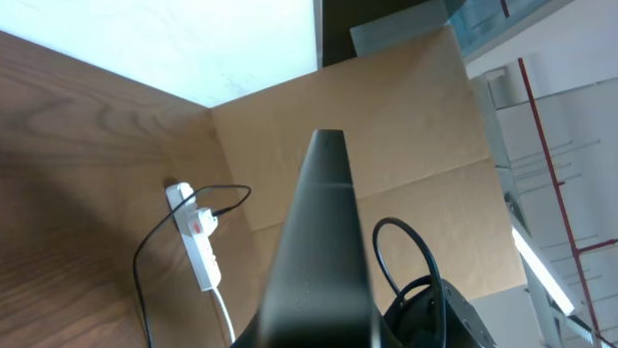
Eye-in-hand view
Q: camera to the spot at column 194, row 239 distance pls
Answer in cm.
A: It's about 59.7 centimeters away.
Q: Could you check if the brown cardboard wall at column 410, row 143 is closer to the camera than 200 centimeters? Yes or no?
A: Yes.
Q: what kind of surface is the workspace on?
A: brown wood-grain tabletop
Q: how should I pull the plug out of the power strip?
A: grip the plug body, don't yank the cord
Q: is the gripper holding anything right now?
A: No, it doesn't appear to be holding anything.
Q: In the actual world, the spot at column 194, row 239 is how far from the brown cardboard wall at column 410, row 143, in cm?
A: Just about 67.6 centimeters.
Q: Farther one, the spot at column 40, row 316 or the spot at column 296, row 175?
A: Probably the spot at column 296, row 175.
